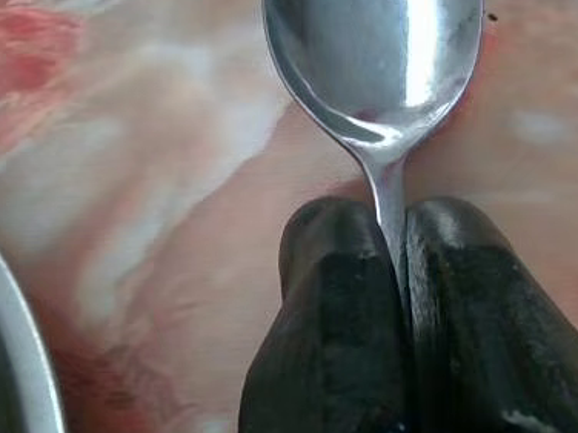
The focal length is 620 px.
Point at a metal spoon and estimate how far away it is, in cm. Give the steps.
Location: (374, 2)
Edges: (283, 79), (468, 79)
Size in pixels = 468 - 283 = 185 px
Real size ≈ 3.8 cm
Distance from the camera = focal length × real size / size in pixels = 620 × 3.8 / 185 = 12.7 cm
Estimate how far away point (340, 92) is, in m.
0.126
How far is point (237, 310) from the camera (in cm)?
12.2
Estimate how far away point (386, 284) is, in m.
0.073
